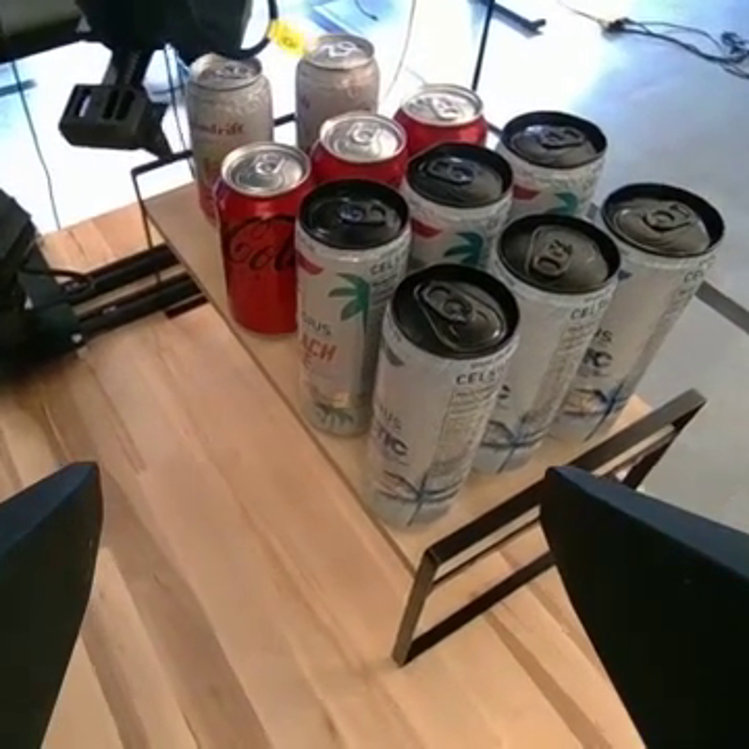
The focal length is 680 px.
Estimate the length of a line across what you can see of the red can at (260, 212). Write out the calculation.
True size ~ 12.8 cm
Edges: (249, 330), (268, 142)
Size in the image = sqrt((268 - 249)**2 + (330 - 142)**2) = 189 px
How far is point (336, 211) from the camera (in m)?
0.33
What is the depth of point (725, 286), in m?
1.91
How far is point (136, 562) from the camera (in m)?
0.54
